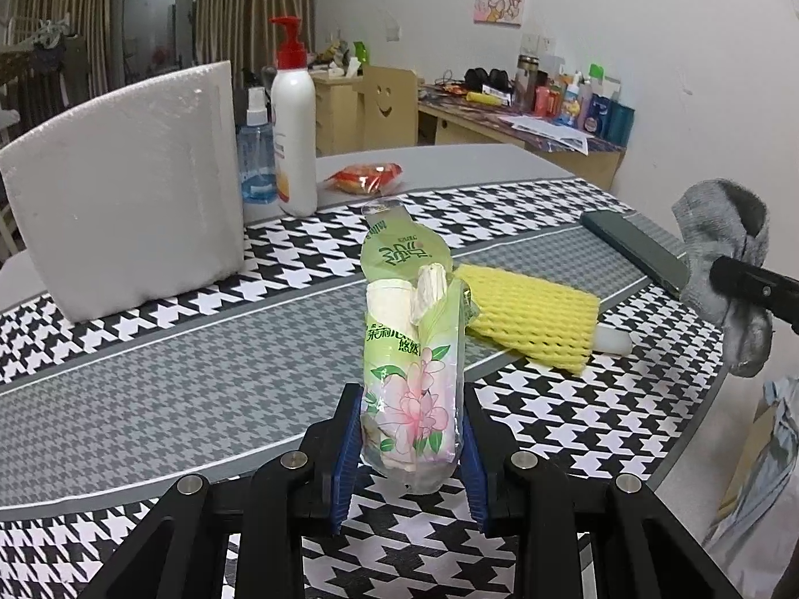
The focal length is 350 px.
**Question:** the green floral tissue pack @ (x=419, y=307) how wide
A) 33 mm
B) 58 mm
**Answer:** A

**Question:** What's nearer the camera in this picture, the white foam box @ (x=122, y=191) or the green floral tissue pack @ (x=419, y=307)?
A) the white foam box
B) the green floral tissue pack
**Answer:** B

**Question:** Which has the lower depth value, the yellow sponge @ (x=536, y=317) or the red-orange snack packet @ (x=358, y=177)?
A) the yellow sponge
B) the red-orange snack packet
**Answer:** A

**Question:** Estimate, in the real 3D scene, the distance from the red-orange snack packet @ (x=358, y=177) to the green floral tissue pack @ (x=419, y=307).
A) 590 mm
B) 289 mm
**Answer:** B

